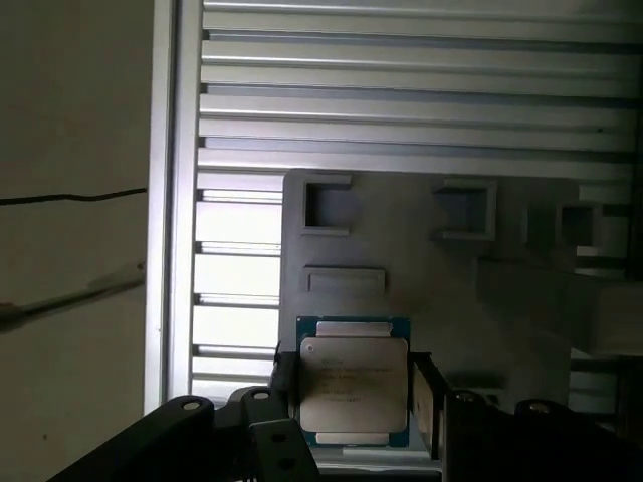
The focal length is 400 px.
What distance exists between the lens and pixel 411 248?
0.954ft

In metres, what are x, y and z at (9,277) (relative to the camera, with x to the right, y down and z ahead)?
(-0.902, 0.092, 1.132)

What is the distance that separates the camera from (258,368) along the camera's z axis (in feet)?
0.99

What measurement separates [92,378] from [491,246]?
1233 millimetres

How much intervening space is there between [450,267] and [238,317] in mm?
163

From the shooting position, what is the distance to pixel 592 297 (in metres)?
0.15

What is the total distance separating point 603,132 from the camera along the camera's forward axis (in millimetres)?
292

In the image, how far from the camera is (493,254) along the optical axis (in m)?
0.29

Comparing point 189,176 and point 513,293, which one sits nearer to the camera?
point 513,293

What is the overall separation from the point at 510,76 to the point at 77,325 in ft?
4.11

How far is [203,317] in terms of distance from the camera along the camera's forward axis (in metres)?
0.30

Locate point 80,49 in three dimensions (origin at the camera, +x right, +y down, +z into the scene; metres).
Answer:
(-0.685, -0.556, 1.113)

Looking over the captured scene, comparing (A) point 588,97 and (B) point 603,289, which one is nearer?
(B) point 603,289

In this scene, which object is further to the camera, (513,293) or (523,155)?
(523,155)

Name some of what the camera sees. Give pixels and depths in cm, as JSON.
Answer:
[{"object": "cpu", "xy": [351, 387], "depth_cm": 15.5}]

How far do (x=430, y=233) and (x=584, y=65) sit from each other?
0.17 metres

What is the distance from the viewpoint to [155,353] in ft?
0.99

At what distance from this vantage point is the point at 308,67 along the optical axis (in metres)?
0.29
